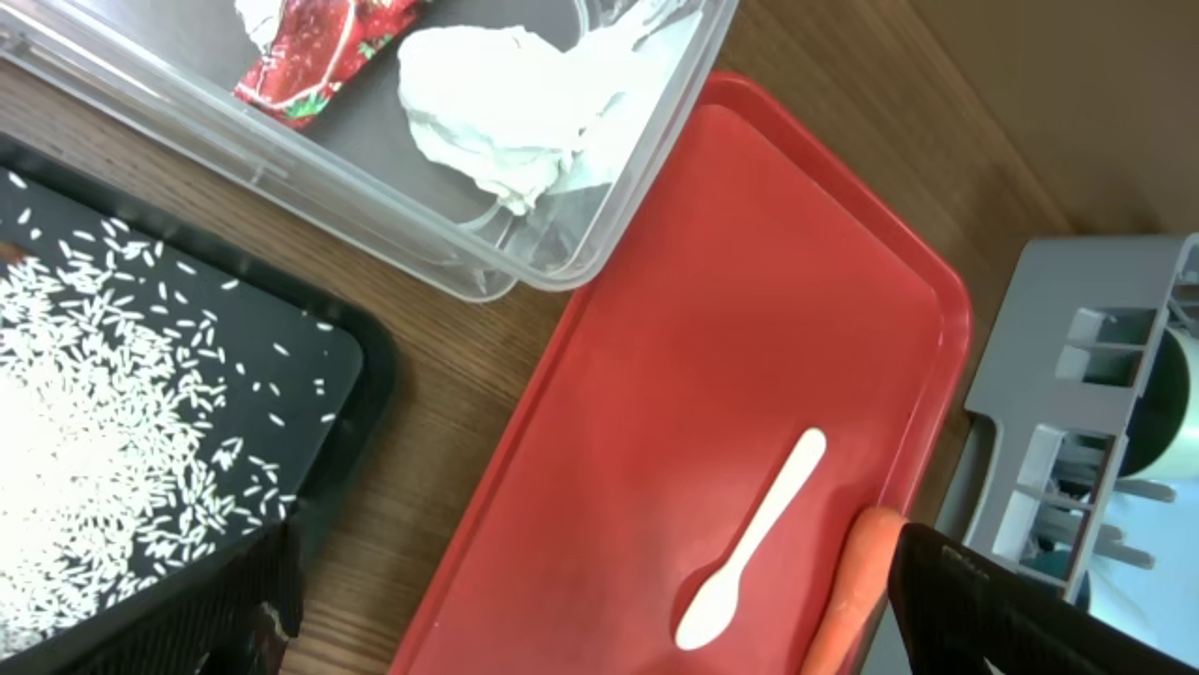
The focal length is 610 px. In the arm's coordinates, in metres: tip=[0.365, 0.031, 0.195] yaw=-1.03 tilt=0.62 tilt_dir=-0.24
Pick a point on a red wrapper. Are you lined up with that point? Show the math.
Red wrapper: pixel (334, 30)
Where the gripper would land if lowered vertically: (398, 398)
Offset right in the picture ≈ -0.028 m
Offset up in the picture ≈ 0.154 m
Picture right, in the arm's axes = (cos(yaw), sin(yaw)) = (cos(-1.03), sin(-1.03)) = (0.515, -0.857)
Picture up, in the arm's axes = (-sin(yaw), cos(yaw)) = (0.857, 0.515)
Move = offset right × picture right + offset up × picture up = -0.028 × (0.515, -0.857) + 0.154 × (0.857, 0.515) = (0.118, 0.103) m
New position = tip + move = (0.365, 0.031) + (0.118, 0.103) = (0.483, 0.134) m
Distance to move = √(0.118² + 0.103²) = 0.157 m
Lined up (within 0.02 m)? 0.157 ≥ 0.02, so no
